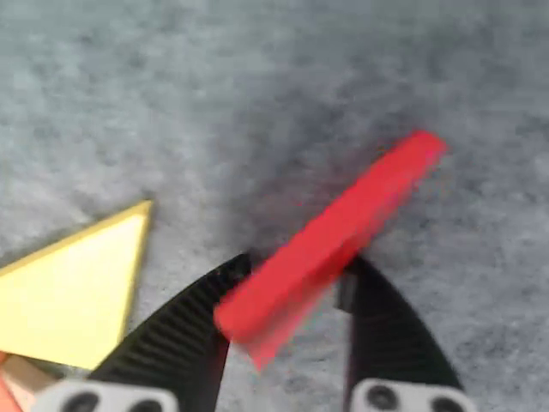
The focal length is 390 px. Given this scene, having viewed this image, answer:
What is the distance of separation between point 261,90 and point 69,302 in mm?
87

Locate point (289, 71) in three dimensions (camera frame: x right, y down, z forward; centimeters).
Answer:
(0.4, -2.9, 8.8)

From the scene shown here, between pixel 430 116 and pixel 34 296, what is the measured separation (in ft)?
0.400

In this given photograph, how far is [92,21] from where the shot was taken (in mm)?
86

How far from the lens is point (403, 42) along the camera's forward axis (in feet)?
0.275

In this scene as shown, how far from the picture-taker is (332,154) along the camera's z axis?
0.097 metres

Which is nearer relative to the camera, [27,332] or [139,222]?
[139,222]

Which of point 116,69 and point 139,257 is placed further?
point 139,257

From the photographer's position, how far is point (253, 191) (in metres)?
0.104

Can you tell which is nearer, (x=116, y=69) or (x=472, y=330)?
(x=116, y=69)

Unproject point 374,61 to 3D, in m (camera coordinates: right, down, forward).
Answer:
(0.023, -0.031, 0.086)

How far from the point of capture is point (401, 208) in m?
0.103

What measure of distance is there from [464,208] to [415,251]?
0.017 m

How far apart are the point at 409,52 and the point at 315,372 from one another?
0.106 meters

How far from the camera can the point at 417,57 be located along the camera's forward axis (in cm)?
8.5

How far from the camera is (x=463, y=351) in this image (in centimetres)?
12.6

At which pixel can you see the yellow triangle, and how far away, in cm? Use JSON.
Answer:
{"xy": [73, 287], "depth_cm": 11.6}

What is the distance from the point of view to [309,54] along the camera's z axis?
0.086 meters
